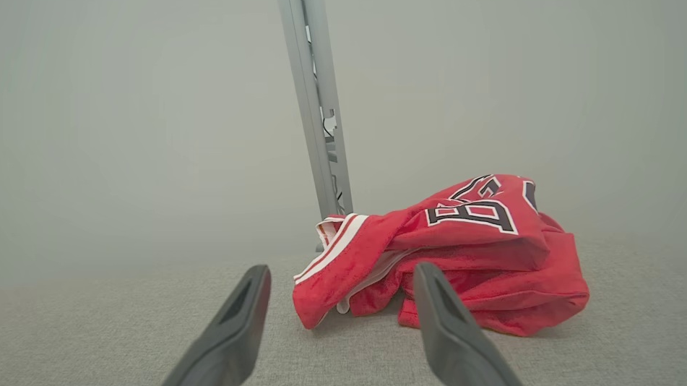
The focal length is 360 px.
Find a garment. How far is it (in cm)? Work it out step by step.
Pixel: (461, 257)
Opposite edges: (324, 249), (578, 257)
Size in the image = sqrt((578 - 324)^2 + (257 - 249)^2) = 254 px
Physical size: about 18.6 cm
Depth = focal length * physical size / size in the image = 360 * 18.6 / 254 = 26.4 cm
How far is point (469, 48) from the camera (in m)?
0.587
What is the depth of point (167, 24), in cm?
60.6
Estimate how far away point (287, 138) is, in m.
0.675
